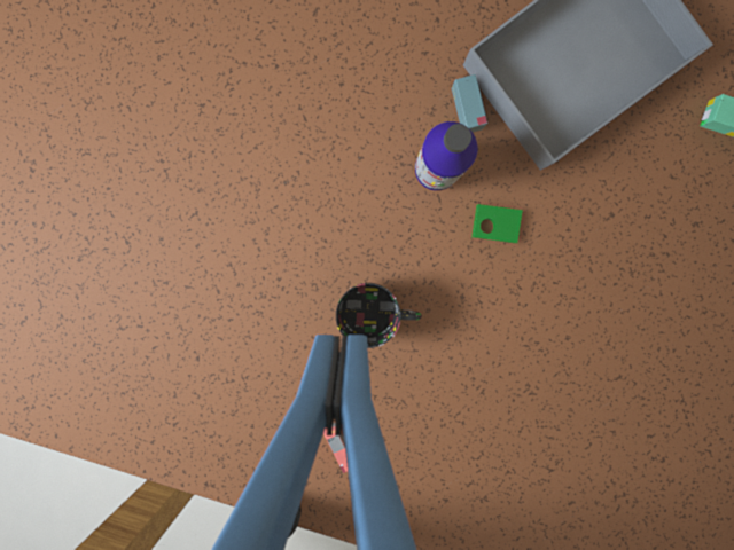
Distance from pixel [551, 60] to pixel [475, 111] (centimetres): 15
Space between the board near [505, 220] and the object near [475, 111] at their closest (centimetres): 11
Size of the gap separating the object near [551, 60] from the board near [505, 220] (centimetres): 7
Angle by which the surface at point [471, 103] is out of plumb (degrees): 90
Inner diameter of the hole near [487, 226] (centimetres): 2
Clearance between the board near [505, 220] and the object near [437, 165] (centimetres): 5
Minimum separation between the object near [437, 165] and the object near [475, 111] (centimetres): 3
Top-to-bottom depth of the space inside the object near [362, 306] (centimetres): 7
